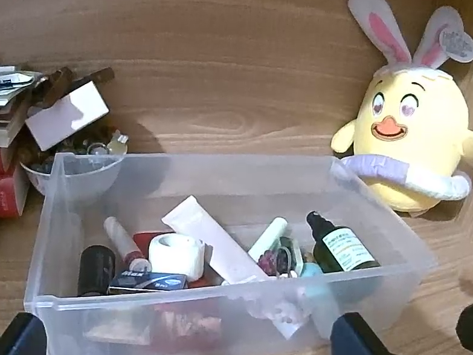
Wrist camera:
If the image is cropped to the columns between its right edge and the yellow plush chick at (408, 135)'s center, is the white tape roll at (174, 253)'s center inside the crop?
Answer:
No
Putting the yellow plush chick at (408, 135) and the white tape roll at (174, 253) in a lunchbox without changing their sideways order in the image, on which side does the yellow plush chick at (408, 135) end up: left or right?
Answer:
Right
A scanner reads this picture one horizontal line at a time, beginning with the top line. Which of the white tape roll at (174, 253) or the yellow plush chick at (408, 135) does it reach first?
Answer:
The yellow plush chick
